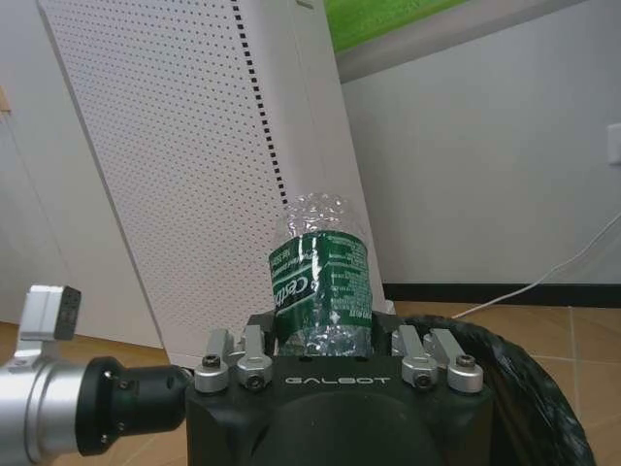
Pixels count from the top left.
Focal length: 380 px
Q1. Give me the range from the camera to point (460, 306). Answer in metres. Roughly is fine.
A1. Its depth is about 1.07 metres.

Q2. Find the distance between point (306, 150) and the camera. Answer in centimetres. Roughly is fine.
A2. It's 68 centimetres away.

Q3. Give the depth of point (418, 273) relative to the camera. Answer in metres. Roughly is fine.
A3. Looks like 1.15 metres.

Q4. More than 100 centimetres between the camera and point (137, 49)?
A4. No.

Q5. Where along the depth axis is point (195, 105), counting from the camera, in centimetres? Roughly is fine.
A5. The camera is 69 centimetres from point (195, 105).

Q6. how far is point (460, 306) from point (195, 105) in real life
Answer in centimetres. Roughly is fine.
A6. I'd say 87 centimetres.

